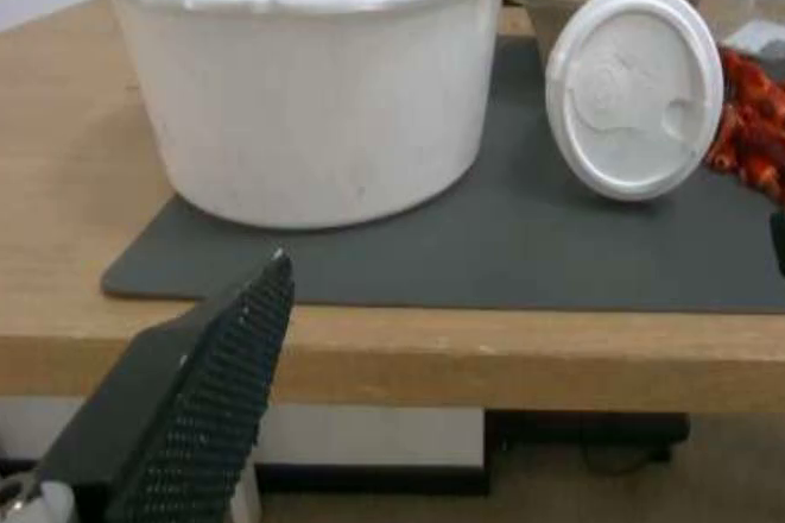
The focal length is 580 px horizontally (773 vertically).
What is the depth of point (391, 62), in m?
0.270
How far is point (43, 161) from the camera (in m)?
0.370
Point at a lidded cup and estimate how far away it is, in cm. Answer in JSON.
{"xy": [632, 92], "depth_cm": 30.1}
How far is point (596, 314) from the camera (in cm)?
25.8
